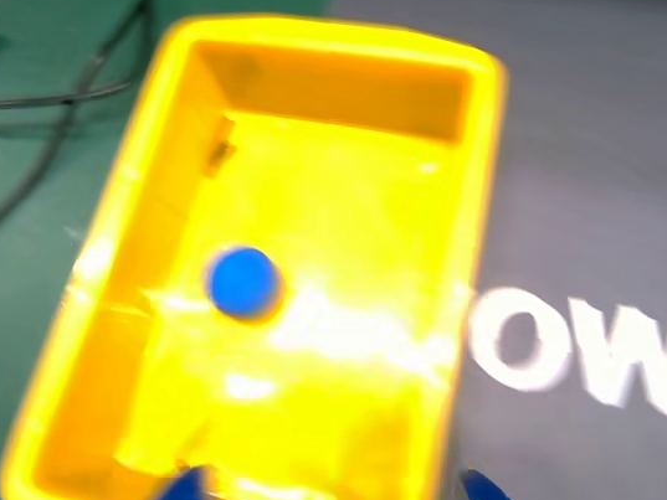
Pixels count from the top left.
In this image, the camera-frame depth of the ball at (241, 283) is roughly 0.188 m.
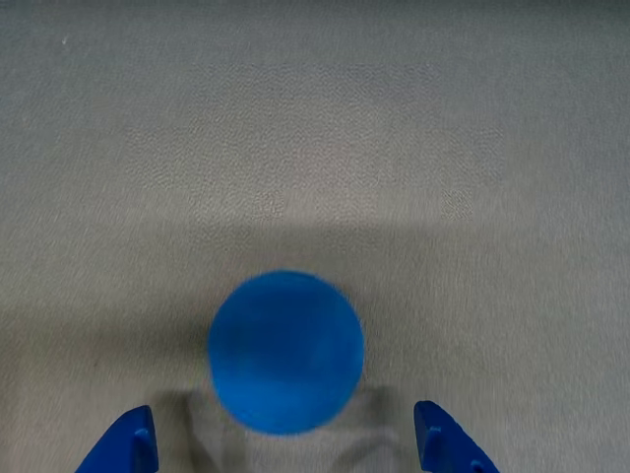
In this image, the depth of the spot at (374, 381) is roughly 0.125 m.
